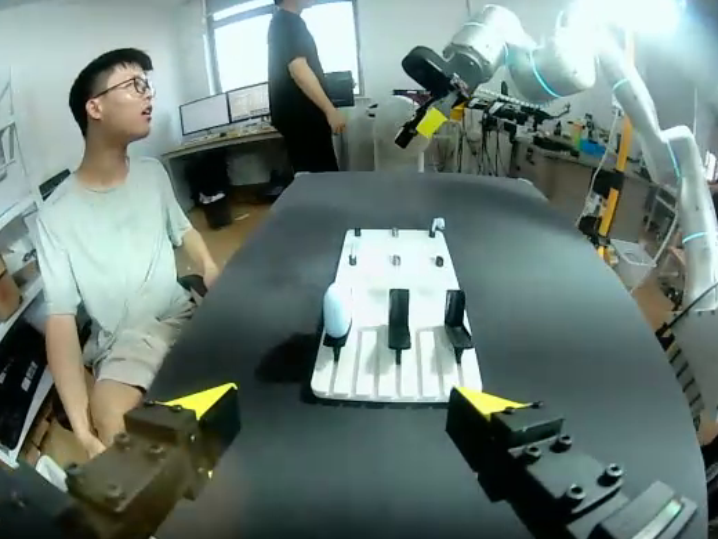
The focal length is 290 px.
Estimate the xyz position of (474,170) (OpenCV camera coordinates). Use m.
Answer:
(1.057, -0.904, 2.404)

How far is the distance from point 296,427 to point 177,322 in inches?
19.19

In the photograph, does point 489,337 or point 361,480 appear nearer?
point 361,480

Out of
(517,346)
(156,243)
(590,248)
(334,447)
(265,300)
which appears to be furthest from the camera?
(156,243)

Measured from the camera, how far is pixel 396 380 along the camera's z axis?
0.801 ft

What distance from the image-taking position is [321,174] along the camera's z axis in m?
0.786

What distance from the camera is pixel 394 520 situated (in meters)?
0.148

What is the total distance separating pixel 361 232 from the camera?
18.25 inches

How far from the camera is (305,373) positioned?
0.867 ft

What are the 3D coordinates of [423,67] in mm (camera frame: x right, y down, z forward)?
(100, -302, 349)

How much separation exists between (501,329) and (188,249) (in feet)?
2.568

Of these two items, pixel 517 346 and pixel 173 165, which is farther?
pixel 173 165

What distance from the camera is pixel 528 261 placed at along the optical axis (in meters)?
0.398

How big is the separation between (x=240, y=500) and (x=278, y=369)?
13.7cm

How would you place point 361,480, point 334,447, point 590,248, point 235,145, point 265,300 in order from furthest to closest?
point 235,145 → point 590,248 → point 265,300 → point 334,447 → point 361,480

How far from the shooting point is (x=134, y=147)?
5.823 ft

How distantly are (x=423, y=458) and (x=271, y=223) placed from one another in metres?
0.478

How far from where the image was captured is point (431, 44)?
6.553 ft

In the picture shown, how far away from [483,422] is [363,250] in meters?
0.359

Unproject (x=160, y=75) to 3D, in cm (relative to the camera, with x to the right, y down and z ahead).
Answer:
(-184.4, -190.6, 182.4)

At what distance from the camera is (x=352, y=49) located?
7.103 ft

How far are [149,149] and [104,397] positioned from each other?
8.459 feet

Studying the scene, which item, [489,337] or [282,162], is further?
[282,162]
